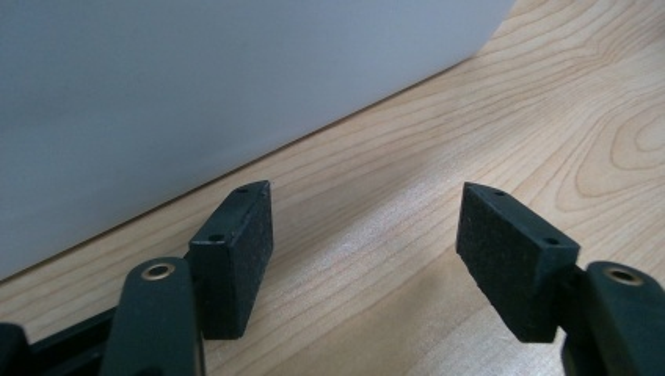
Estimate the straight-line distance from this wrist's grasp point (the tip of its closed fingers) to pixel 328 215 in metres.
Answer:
0.013

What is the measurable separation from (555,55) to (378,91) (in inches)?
5.00

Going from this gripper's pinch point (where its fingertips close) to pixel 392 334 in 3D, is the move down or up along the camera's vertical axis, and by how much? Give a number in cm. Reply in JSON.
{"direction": "down", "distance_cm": 3.8}

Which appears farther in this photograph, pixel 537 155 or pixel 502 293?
pixel 537 155

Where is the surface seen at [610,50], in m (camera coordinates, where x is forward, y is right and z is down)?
(0.201, 0.166, -0.083)

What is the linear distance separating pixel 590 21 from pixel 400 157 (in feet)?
0.610

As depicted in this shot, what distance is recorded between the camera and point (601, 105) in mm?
173

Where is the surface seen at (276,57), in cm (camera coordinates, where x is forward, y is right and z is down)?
(8.3, -1.4, -3.3)

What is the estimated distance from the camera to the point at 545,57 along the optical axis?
187 mm

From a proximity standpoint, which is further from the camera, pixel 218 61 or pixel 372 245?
pixel 372 245

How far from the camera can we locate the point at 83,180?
77 mm

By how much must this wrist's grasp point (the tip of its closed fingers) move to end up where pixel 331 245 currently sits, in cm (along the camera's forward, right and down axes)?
(0.0, -1.0, 1.3)

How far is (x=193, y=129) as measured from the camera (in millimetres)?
86

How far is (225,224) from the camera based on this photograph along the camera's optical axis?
0.070 meters

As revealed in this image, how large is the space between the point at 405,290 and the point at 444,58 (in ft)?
0.333

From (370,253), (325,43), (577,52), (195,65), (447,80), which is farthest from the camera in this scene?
(577,52)

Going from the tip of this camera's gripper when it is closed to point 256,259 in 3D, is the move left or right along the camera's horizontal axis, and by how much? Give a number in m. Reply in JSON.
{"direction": "left", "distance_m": 0.027}

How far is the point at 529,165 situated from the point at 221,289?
135 mm

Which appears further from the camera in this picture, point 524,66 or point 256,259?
point 524,66

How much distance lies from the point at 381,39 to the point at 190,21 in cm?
6.3

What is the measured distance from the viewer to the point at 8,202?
0.227 feet

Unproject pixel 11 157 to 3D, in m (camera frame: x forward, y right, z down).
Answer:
(0.061, -0.059, -0.006)

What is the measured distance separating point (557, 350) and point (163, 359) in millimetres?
97

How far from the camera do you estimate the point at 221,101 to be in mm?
83

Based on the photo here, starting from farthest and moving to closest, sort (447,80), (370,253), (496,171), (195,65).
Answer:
1. (447,80)
2. (496,171)
3. (370,253)
4. (195,65)

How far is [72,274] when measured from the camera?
96mm

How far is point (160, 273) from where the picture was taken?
64 mm
